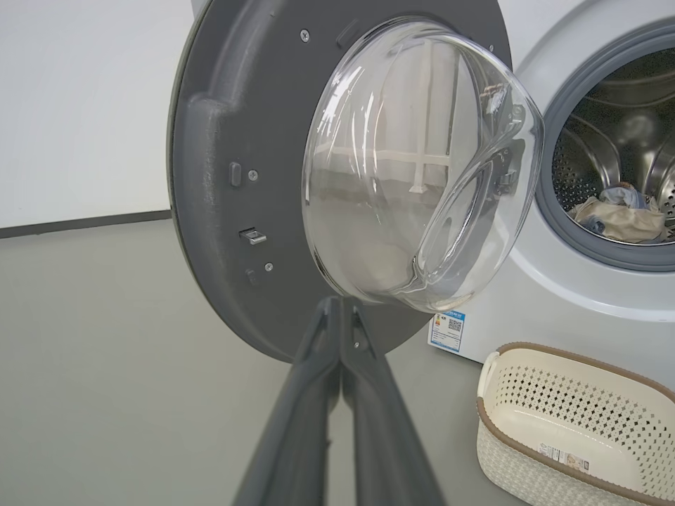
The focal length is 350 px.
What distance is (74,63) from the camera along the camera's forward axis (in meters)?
1.138

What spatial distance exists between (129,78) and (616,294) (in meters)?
1.514

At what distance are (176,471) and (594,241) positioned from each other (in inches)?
29.78

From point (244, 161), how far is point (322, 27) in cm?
10.5

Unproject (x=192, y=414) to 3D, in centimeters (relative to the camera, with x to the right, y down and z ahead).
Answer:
(-27.3, 30.4, 65.1)

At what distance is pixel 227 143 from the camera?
215mm

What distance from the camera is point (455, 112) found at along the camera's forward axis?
0.299 metres

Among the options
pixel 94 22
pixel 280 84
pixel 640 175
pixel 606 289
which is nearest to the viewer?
pixel 280 84

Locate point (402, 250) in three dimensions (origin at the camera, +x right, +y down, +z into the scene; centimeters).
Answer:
(5.6, -0.2, 29.5)

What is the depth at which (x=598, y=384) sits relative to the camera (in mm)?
533

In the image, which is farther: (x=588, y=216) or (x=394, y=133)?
(x=588, y=216)

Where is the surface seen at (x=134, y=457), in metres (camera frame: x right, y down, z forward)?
(-0.342, 0.346, 0.580)

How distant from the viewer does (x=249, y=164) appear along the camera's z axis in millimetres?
229

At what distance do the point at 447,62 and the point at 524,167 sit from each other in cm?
14.8

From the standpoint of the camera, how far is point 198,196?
22.0cm

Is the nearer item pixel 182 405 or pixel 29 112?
pixel 182 405

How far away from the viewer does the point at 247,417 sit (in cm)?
63.6

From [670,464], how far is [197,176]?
0.674 m

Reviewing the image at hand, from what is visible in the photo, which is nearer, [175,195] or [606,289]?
[175,195]

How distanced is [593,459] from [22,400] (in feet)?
3.492

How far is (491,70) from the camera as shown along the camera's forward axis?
0.300 meters

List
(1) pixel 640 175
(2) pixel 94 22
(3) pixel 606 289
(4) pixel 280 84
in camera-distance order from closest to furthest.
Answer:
(4) pixel 280 84 → (3) pixel 606 289 → (1) pixel 640 175 → (2) pixel 94 22

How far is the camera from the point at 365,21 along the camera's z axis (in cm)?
24.2
